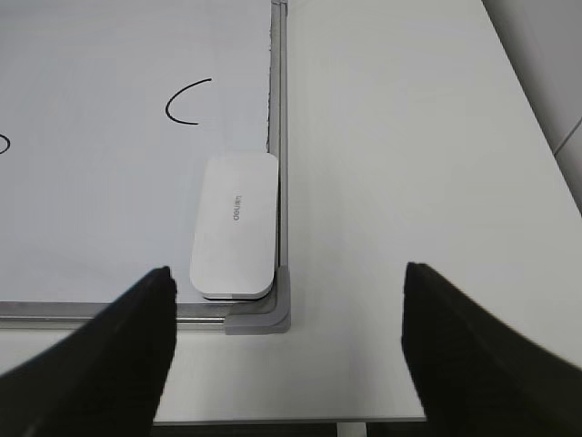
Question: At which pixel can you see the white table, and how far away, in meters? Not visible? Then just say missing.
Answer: (408, 183), 0.419 meters

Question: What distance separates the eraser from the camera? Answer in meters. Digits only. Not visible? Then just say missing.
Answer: 0.347

